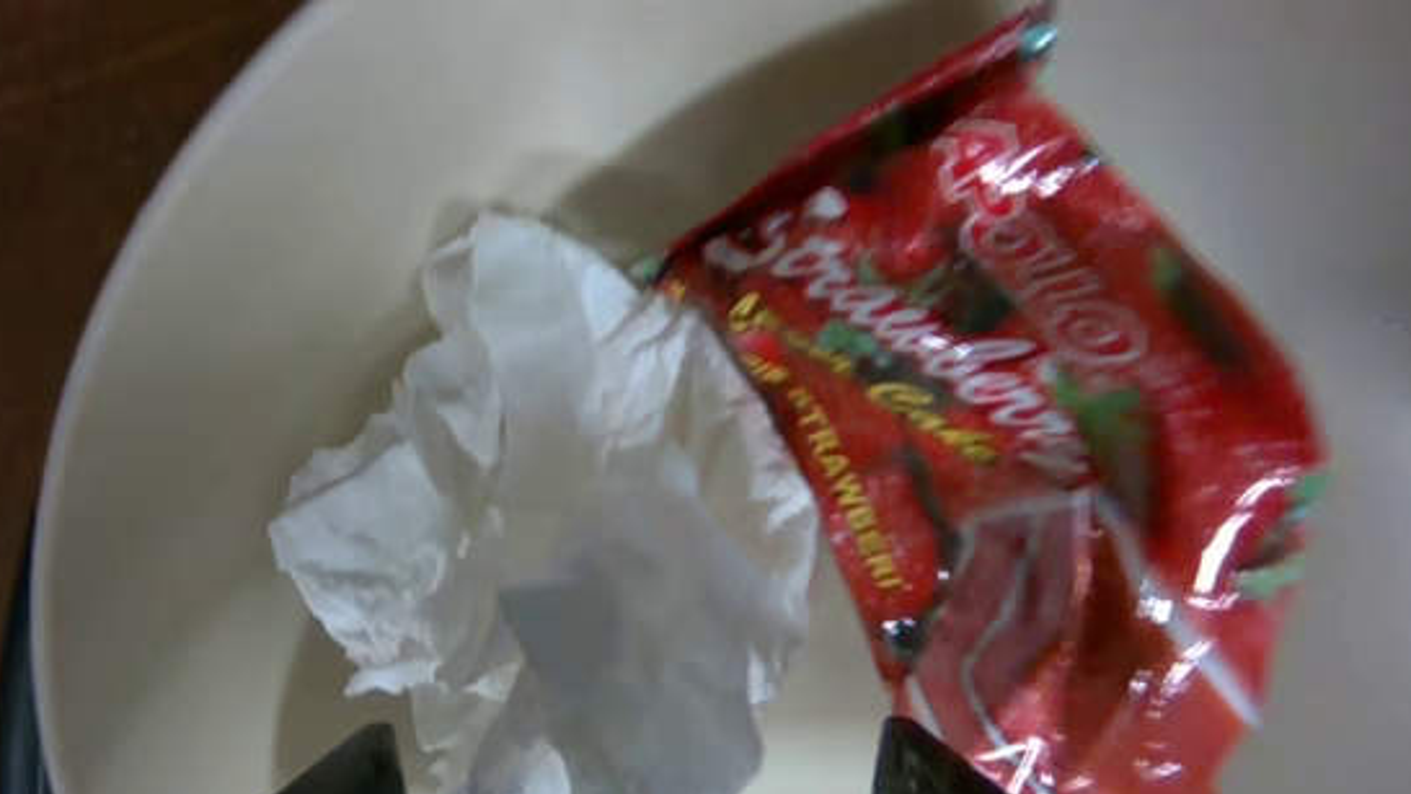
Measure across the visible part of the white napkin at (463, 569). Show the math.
Actual size ~ 6.8 cm
Endpoints: (302, 469), (761, 754)
Size in the image = sqrt((761 - 302)**2 + (754 - 469)**2) = 540 px
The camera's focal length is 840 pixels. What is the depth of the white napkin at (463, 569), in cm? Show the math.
Distance from the camera = focal length * actual size / size in the image = 840 * 6.8 / 540 = 10.6 cm
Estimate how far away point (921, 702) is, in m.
0.108
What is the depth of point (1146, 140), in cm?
10.9
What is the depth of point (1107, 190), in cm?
9.0
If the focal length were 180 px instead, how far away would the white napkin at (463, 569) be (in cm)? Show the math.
Distance from the camera = focal length * actual size / size in the image = 180 * 6.8 / 540 = 2.3 cm
